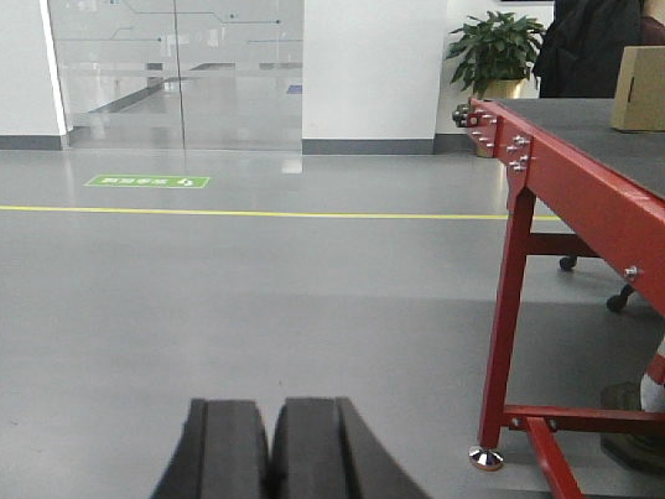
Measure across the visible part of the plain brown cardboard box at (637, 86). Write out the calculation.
Real size ≈ 16.5 cm
Edge pixels: (637, 46), (637, 131)
Apparent size = 131 - 46 = 85 px
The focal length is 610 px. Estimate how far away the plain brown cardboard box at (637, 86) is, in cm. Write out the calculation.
Depth = focal length · real size / apparent size = 610 · 16.5 / 85 = 118.4 cm
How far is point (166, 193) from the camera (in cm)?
349.8
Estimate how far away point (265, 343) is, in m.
1.947
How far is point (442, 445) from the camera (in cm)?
150.1
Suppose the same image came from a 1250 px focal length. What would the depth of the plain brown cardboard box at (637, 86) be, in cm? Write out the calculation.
Depth = focal length · real size / apparent size = 1250 · 16.5 / 85 = 242.6 cm
